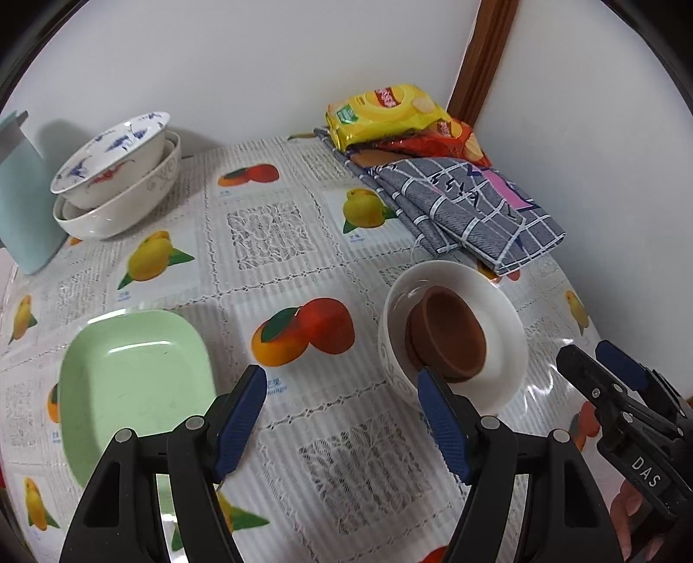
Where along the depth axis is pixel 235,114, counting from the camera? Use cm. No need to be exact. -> Maybe 33 centimetres.
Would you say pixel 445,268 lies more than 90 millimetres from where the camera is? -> yes
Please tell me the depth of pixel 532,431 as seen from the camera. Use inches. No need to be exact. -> Roughly 7 inches from the viewpoint.
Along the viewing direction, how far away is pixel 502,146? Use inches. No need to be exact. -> Estimated at 18 inches.
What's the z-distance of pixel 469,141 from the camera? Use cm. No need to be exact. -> About 35 centimetres from the camera.
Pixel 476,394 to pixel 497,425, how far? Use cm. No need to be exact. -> Close to 12 centimetres.
